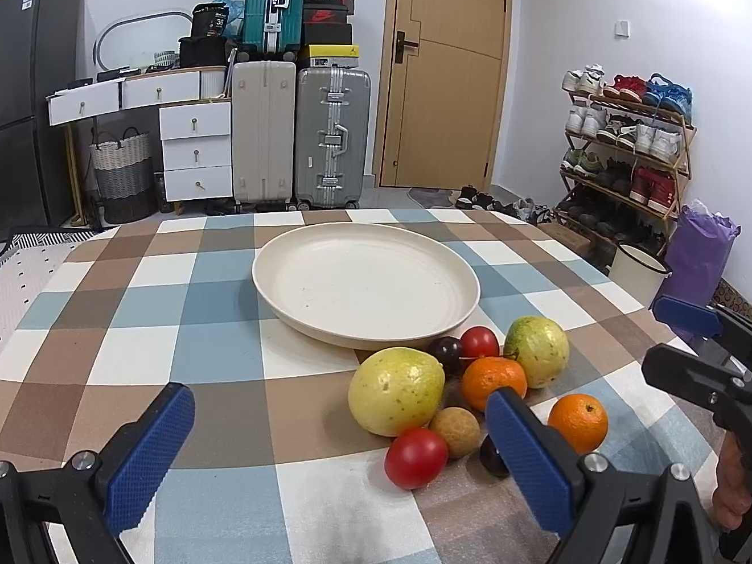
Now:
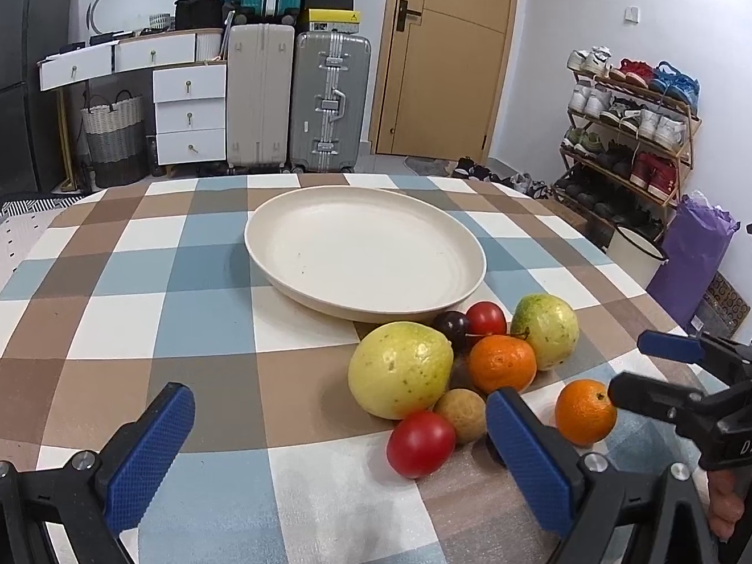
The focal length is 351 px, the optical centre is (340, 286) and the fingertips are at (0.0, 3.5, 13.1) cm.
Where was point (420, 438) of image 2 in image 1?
[414, 452]
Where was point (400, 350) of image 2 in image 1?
[393, 372]
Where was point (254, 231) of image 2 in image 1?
[261, 268]
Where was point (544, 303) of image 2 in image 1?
[533, 324]
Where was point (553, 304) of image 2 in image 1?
[542, 325]
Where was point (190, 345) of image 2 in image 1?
[204, 373]
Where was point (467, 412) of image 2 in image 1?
[459, 428]
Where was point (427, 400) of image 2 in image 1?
[420, 417]
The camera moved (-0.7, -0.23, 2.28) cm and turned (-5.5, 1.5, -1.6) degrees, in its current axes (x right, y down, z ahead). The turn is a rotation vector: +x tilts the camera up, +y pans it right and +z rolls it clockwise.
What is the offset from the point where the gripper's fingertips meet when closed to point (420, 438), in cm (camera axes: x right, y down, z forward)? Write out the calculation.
In image 1: (414, 452)
Lens distortion: too large to triangulate
Depth ≈ 17.0 cm
Right of the camera ≈ 4.2 cm
Down from the camera ≈ 8.1 cm
From the fingertips = (right, down, depth) - fingertips = (4.2, 8.1, 17.0) - (0.0, 3.5, 13.1) = (4.2, 4.6, 3.9) cm
Would the fingertips close on that exact spot? no
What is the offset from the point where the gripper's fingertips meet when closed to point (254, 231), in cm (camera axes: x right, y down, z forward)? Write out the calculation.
In image 1: (261, 268)
Lens distortion: small
Without the rotation = (261, 268) rotated by (5.5, -1.5, 1.6) degrees = (251, 231)
Parallax in x = 251 - 254 = -3 px, too small to triangulate
Depth ≈ 33.7 cm
Right of the camera ≈ -8.5 cm
Down from the camera ≈ -5.4 cm
From the fingertips = (right, down, depth) - fingertips = (-8.5, -5.4, 33.7) - (0.0, 3.5, 13.1) = (-8.5, -8.9, 20.6) cm
Would the fingertips close on that exact spot? no
